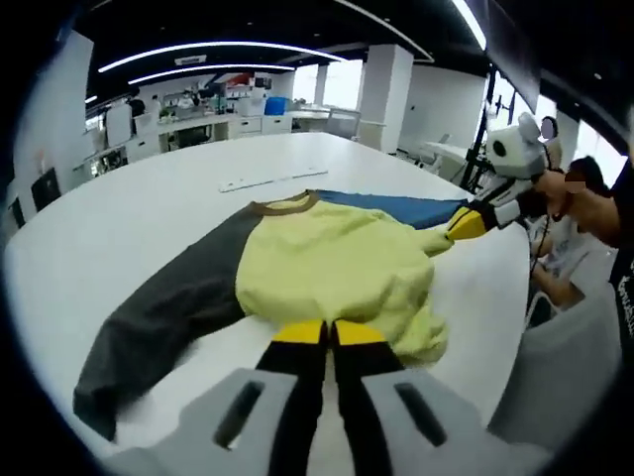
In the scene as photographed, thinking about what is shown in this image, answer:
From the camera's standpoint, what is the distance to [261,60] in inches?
193.71

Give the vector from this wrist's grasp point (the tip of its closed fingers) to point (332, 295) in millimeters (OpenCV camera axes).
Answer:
(7, -2, 35)

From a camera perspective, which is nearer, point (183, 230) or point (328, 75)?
point (183, 230)

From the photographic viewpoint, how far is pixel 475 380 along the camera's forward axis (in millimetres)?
140

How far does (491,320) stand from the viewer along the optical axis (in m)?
0.20

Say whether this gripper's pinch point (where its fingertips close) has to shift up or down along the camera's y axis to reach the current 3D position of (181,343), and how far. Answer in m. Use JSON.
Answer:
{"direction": "down", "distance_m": 0.059}

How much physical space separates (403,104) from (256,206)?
490.1 centimetres

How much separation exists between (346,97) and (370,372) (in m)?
6.42

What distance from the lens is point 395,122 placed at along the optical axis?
4017 mm

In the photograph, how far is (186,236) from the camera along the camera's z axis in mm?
281

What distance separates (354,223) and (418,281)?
0.14m

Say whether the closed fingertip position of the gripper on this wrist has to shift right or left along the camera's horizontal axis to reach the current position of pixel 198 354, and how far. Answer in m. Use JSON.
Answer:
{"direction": "left", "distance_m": 0.120}

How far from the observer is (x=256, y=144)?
803mm

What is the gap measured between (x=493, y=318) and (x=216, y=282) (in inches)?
14.73

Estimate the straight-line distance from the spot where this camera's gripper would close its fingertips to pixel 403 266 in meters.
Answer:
0.11

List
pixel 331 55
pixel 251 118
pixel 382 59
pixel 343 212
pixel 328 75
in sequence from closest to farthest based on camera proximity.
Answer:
pixel 343 212 → pixel 251 118 → pixel 382 59 → pixel 331 55 → pixel 328 75

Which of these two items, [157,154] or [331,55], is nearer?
[157,154]

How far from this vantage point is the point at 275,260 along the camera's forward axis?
25.3 cm

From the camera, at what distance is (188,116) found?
101.87 inches

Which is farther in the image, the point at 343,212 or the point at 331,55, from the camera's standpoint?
the point at 331,55

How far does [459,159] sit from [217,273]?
2296mm

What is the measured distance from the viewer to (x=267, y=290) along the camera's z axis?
18.9cm

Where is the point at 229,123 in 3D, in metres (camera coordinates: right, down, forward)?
(-1.058, -1.195, 1.879)

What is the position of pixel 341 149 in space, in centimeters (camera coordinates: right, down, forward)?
(6.3, -35.6, 83.8)

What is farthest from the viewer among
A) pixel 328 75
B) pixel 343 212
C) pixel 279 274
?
pixel 328 75

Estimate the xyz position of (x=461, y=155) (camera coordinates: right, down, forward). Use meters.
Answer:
(1.465, -0.846, 1.817)

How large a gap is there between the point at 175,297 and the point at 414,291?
0.26 meters
